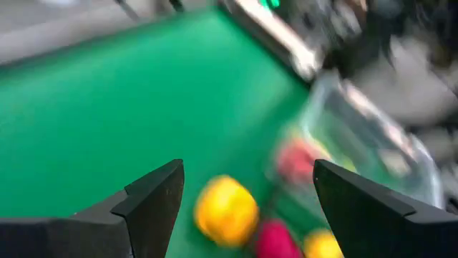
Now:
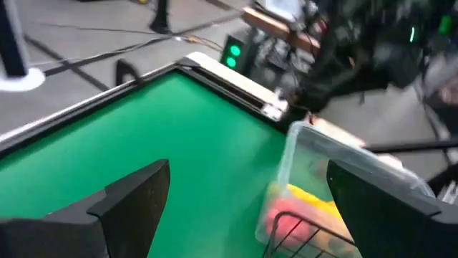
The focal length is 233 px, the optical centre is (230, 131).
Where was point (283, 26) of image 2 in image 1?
out of view
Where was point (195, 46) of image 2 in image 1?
out of view
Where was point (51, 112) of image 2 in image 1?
hidden
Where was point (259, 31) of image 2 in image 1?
out of view
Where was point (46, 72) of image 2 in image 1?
out of view
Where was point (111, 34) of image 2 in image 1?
out of view
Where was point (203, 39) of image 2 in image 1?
out of view
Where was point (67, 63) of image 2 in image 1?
out of view
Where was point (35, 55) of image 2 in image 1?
out of view
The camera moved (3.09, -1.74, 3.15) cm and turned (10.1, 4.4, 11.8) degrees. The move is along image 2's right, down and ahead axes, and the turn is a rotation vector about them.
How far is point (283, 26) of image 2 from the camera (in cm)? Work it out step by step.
Same point in image 1: out of view, so can't triangulate
Depth by eye ≈ 161.4 cm
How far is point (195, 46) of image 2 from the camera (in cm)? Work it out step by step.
Same point in image 1: out of view, so can't triangulate
Depth by eye ≈ 298.7 cm
